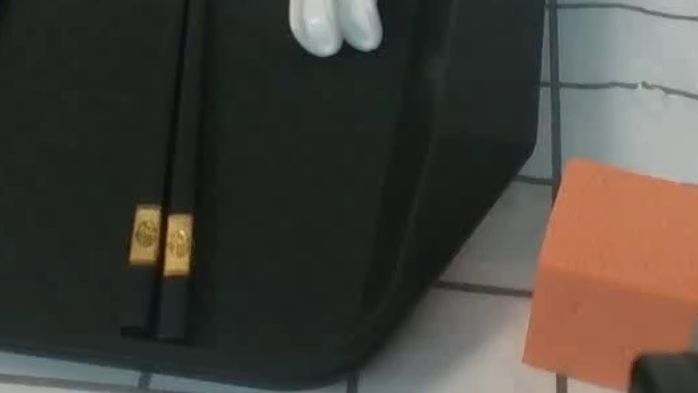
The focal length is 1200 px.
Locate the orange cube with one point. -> (620, 274)
